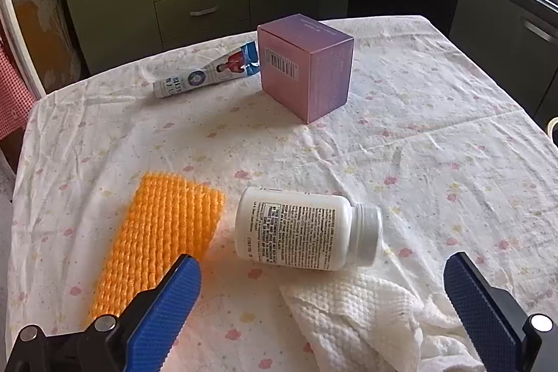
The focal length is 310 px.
Estimate the white supplement bottle at pixel (281, 228)'s real width, not how big it looks in the image. Give it in centimetres. -> 4.4
Which is at less depth: the white tissue at pixel (364, 327) or the pink box at pixel (306, 57)? -> white tissue
Estimate how far the pink box at pixel (306, 57) lies from the white tissue at pixel (364, 327) in the physical scene. Give it in centimetres. -> 20.2
what is distance of the white supplement bottle at pixel (281, 228) to the camera
Give it in centimetres. -> 16.9
Looking at this picture, how long is the white supplement bottle at pixel (281, 228) in centimetres? -> 8.3
